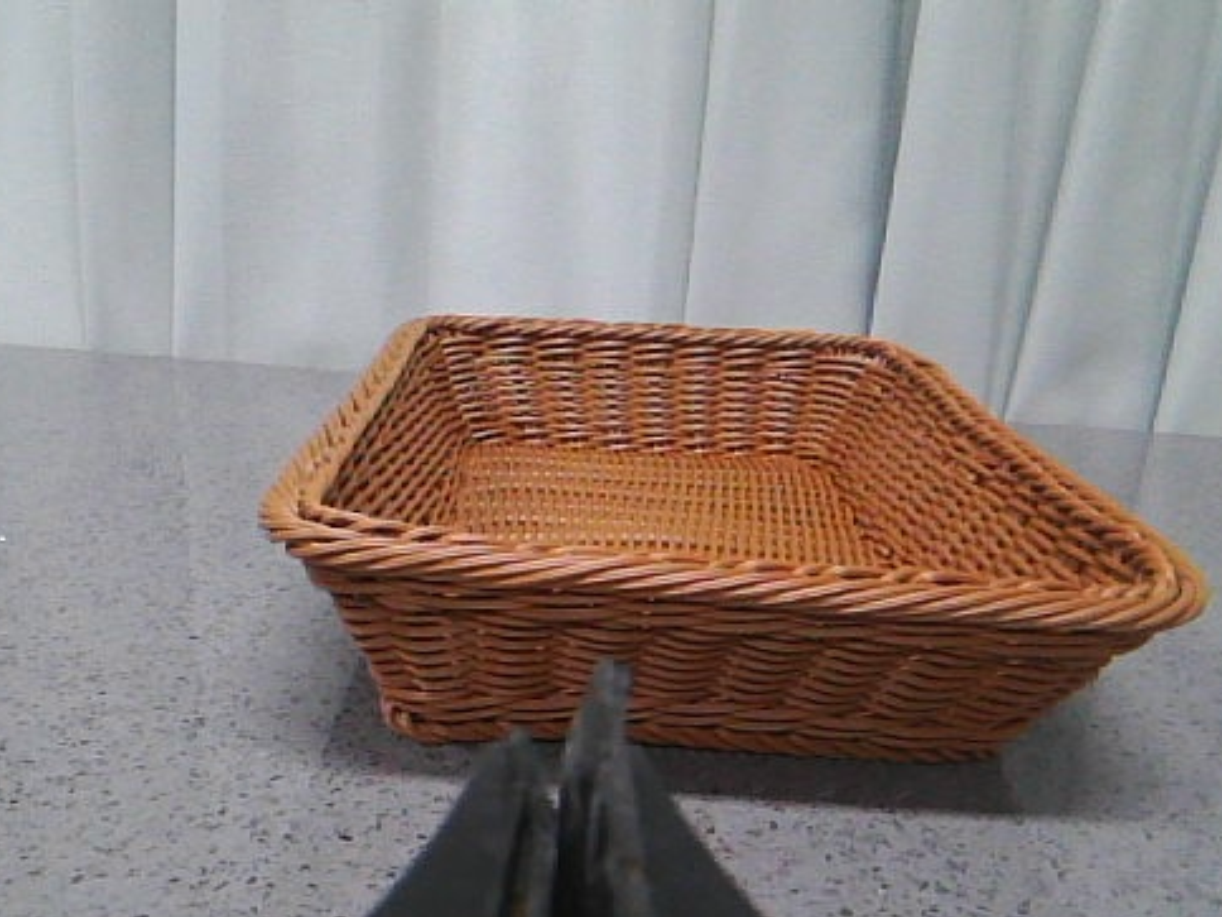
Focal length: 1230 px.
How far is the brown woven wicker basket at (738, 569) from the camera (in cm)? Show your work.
Physical size ≈ 24.1 cm
Edges: (260, 522), (1184, 555)
Size in pixels = √((1184 - 260)² + (555 - 522)²) = 925 px
Depth = focal length · physical size / size in pixels = 1230 · 24.1 / 925 = 32.0 cm
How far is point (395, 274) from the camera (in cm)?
76.4
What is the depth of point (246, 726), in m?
0.342
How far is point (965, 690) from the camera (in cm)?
31.8
